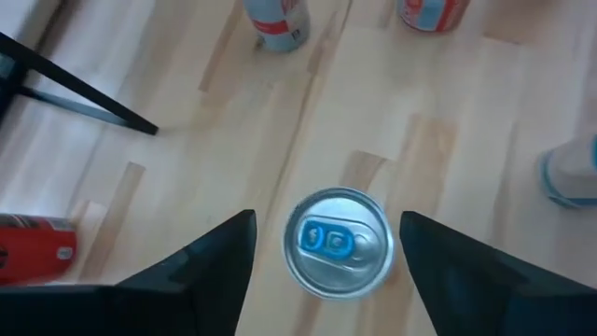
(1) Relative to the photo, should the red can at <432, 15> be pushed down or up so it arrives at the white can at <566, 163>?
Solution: down
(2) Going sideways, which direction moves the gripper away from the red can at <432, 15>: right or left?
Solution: left
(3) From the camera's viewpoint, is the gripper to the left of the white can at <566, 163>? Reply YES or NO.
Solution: YES
